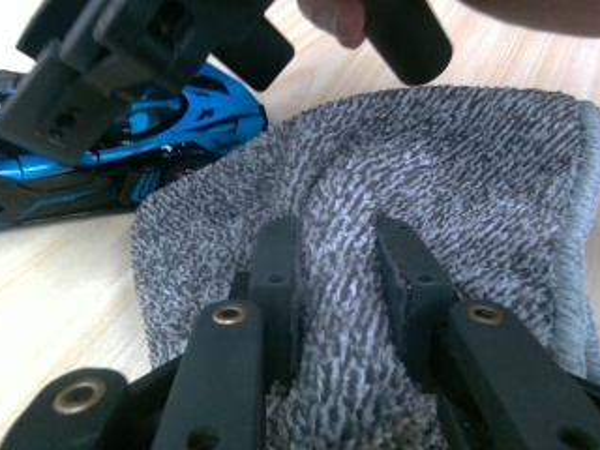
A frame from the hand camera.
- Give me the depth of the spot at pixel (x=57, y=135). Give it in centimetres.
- 11.7 cm
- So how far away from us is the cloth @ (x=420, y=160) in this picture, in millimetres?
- 95 mm
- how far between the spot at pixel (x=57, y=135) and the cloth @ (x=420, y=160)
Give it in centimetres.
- 10.2 cm
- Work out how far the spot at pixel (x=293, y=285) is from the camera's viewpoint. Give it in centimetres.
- 7.2 cm
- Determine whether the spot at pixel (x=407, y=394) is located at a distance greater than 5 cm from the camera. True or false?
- true
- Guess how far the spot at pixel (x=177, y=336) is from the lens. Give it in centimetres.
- 8.9 cm
